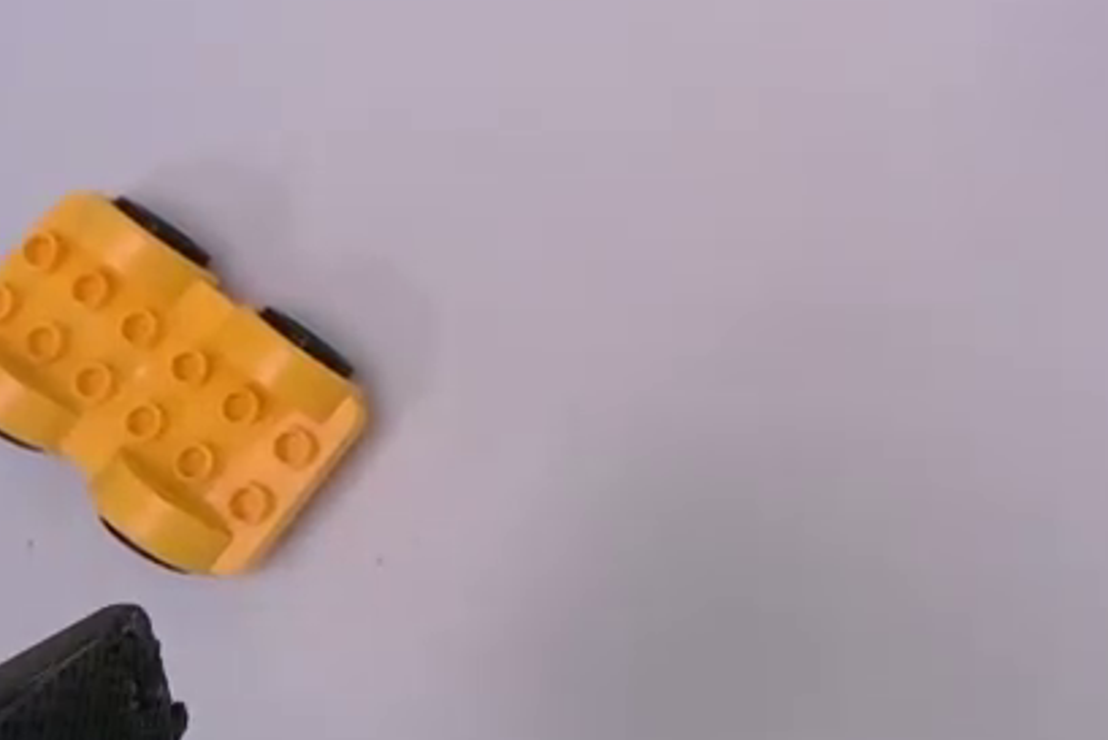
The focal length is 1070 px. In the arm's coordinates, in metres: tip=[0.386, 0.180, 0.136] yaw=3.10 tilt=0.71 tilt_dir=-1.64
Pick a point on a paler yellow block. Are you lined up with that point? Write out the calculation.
Paler yellow block: at (104, 353)
Where the gripper would land if lowered vertically: (668, 593)
Gap right in the picture ≈ -0.134 m
Gap up in the picture ≈ 0.055 m
Picture right, in the arm's axes = (cos(yaw), sin(yaw)) = (cos(3.10), sin(3.10)) = (-0.999, 0.042)
Picture up, in the arm's axes = (-sin(yaw), cos(yaw)) = (-0.042, -0.999)
Move = gap right * picture right + gap up * picture up = -0.134 * (-0.999, 0.042) + 0.055 * (-0.042, -0.999) = (0.132, -0.061) m
New position = tip + move = (0.386, 0.180) + (0.132, -0.061) = (0.518, 0.119) m
Distance to move = sqrt(0.132^2 + (-0.061)^2) = 0.145 m
Lined up (within 0.02 m)? 0.145 >= 0.02, so no
